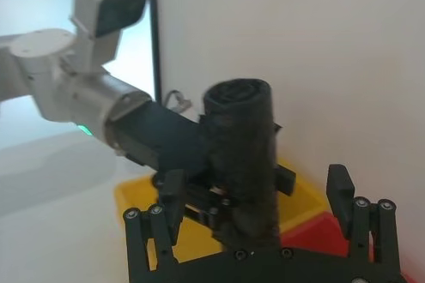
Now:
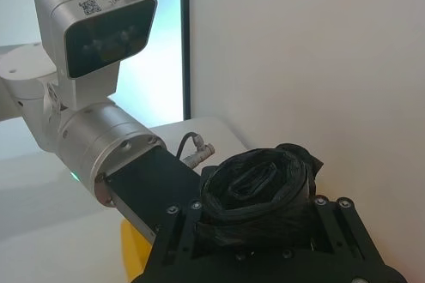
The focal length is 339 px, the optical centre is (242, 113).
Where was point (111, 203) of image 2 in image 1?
[115, 145]
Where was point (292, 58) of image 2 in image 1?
[251, 42]
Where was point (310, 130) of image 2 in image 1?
hidden
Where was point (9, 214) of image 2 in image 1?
[2, 196]
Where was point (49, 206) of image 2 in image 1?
[40, 186]
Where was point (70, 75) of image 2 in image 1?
[94, 37]
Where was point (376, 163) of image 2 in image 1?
[323, 121]
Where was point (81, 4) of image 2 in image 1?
out of view
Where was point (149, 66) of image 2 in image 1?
[121, 61]
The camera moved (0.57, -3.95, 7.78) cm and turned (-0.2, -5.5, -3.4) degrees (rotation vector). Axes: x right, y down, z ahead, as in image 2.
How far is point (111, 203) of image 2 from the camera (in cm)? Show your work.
Match in image 1: (115, 145)
Lens distortion: small
Without the rotation = (115, 145) rotated by (0.2, 5.5, 3.4) degrees = (149, 136)
Parallax in y = 136 − 203 = -67 px
Pixels from centre = 136 − 113 = 23 px
Depth = (focal length × move down − pixels from centre × move ahead) / parallax = (339 × (-3.95) − 23 × 7.78) / (-67) = (-1339.05 − 178.94) / (-67) = -1517.99 / (-67) = 22.7 cm
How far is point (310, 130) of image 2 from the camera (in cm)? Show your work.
Match in image 1: hidden, so can't triangulate
Depth by eye ≈ 47.5 cm
